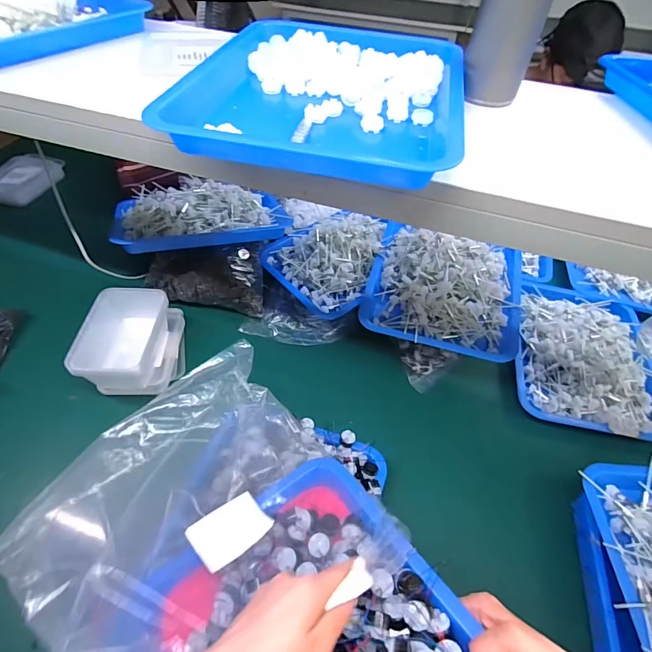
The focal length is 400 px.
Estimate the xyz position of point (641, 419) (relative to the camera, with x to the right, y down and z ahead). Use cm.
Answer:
(51.3, 15.3, 64.5)

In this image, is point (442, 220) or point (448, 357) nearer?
point (442, 220)

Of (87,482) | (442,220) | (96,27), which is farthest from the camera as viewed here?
(96,27)

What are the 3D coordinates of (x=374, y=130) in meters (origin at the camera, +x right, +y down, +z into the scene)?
(0.047, -0.188, 0.382)

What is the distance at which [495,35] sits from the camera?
41.1cm

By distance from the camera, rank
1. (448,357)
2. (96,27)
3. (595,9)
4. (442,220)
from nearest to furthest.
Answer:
1. (442,220)
2. (96,27)
3. (448,357)
4. (595,9)

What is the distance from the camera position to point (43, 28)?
0.485 metres

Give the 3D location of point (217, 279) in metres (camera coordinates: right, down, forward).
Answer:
(-0.202, -0.088, 0.743)

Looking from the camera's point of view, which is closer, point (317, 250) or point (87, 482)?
point (87, 482)

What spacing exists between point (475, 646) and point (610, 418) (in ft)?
1.628

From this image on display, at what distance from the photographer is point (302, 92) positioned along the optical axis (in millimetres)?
433

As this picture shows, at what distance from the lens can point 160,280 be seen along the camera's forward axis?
29.70 inches

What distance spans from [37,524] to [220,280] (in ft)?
1.491

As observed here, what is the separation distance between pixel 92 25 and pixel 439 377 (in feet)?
2.398

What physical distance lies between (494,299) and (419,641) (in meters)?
0.516

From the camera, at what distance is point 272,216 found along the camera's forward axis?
2.681 feet

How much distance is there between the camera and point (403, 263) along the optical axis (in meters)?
0.704

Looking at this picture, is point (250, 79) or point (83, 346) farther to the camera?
point (83, 346)

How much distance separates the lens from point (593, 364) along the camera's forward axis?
0.673 meters

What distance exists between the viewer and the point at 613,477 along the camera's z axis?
532 mm

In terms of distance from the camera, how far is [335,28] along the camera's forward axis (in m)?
0.498

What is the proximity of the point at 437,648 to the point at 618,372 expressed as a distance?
0.562 m

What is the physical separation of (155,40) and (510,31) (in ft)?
1.469
